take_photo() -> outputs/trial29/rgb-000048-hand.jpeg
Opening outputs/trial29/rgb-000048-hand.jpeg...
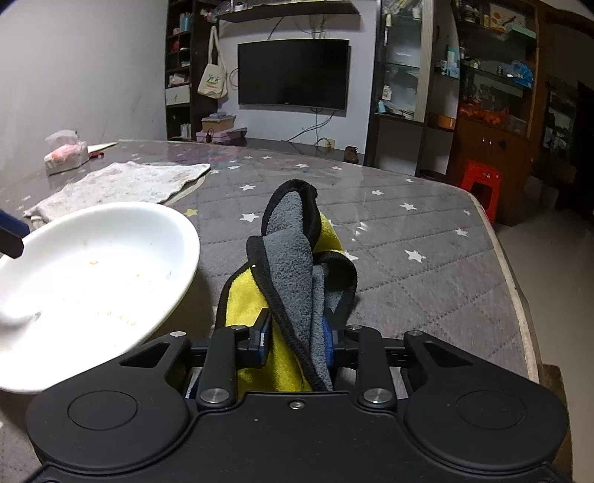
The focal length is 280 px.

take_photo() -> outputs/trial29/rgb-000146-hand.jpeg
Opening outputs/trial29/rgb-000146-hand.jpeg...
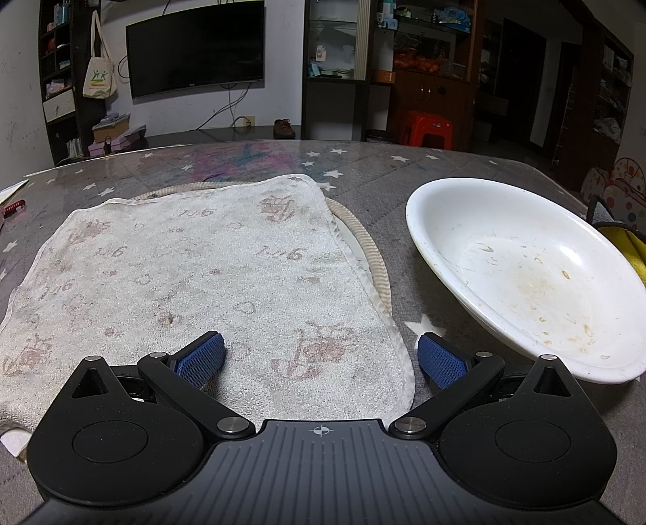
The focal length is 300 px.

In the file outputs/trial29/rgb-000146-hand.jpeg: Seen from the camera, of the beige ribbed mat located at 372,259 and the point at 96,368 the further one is the beige ribbed mat located at 372,259.
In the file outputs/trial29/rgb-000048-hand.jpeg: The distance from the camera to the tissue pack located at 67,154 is fifty-two centimetres.
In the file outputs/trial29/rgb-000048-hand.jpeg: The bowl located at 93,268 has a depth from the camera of twenty-two centimetres.
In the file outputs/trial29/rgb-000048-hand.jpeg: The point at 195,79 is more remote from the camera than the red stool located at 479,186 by forty-seven centimetres.
